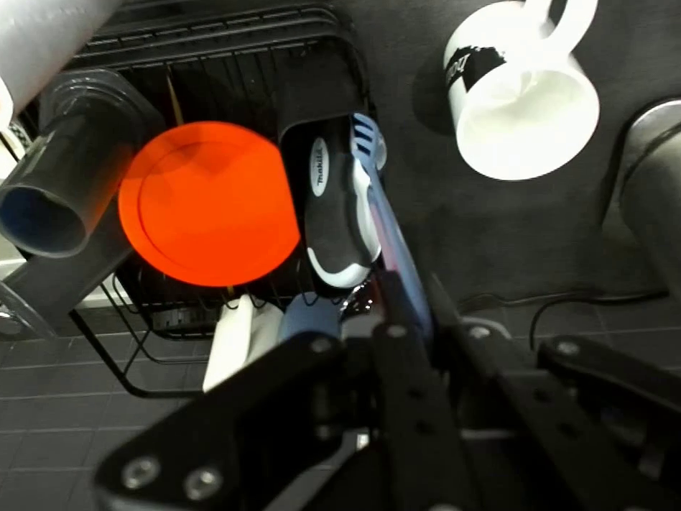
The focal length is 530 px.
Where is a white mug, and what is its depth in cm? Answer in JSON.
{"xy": [522, 95], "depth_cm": 39.7}
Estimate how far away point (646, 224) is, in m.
0.460
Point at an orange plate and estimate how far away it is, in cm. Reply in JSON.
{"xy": [206, 206], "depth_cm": 46.2}
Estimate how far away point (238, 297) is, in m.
0.551
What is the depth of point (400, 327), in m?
0.128
